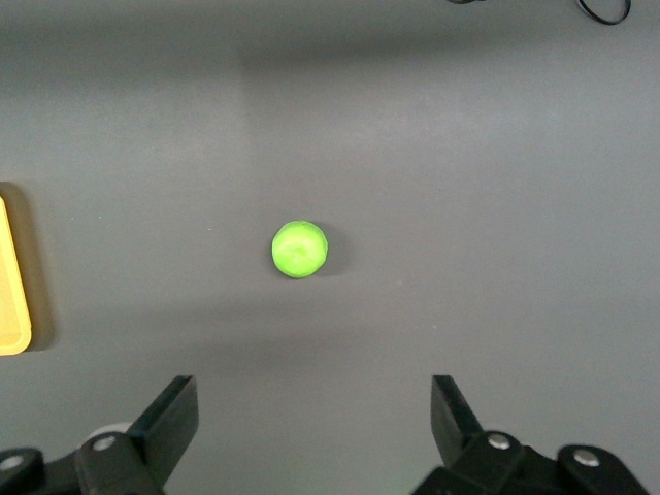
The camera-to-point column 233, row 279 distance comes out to 603 mm.
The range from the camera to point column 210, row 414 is 644 mm.
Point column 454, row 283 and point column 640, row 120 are 337 mm apart.
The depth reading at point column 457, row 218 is 576 mm.
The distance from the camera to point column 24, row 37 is 552 mm.
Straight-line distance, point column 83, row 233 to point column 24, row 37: 280 mm.
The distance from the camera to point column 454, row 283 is 593 mm.
